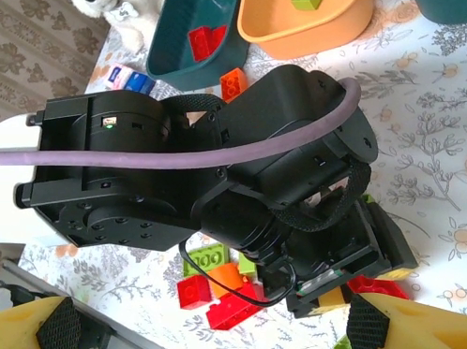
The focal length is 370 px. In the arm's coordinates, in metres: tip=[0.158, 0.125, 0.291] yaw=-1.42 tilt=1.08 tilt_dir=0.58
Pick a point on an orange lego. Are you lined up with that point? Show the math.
Orange lego: at (234, 83)
Spot straight below the gripper: (426, 346)
Gap right in the picture ~ -0.147 m
Gap up in the picture ~ 0.336 m
Picture right, in the arm's axes = (cos(yaw), sin(yaw)) = (cos(-1.42), sin(-1.42)) = (0.150, -0.989)
Picture up, in the arm's axes = (-sin(yaw), cos(yaw)) = (0.989, 0.150)
Move = gap right * picture right + gap up * picture up = -0.147 * (0.150, -0.989) + 0.336 * (0.989, 0.150) = (0.310, 0.196) m
New position = tip + move = (0.158, 0.125) + (0.310, 0.196) = (0.468, 0.321) m
Length of the move = sqrt(0.310**2 + 0.196**2) = 0.367 m
Lined up (within 0.02 m)? 0.367 >= 0.02, so no
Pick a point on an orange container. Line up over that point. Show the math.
Orange container: at (288, 33)
Spot straight below the gripper: (426, 346)
Gap right in the picture ~ -0.045 m
Gap up in the picture ~ 0.324 m
Picture right, in the arm's axes = (cos(yaw), sin(yaw)) = (cos(-1.42), sin(-1.42)) = (0.150, -0.989)
Picture up, in the arm's axes = (-sin(yaw), cos(yaw)) = (0.989, 0.150)
Move = gap right * picture right + gap up * picture up = -0.045 * (0.150, -0.989) + 0.324 * (0.989, 0.150) = (0.314, 0.093) m
New position = tip + move = (0.158, 0.125) + (0.314, 0.093) = (0.472, 0.218) m
Length of the move = sqrt(0.314**2 + 0.093**2) = 0.327 m
Lined up already (within 0.02 m)? 0.327 >= 0.02, so no
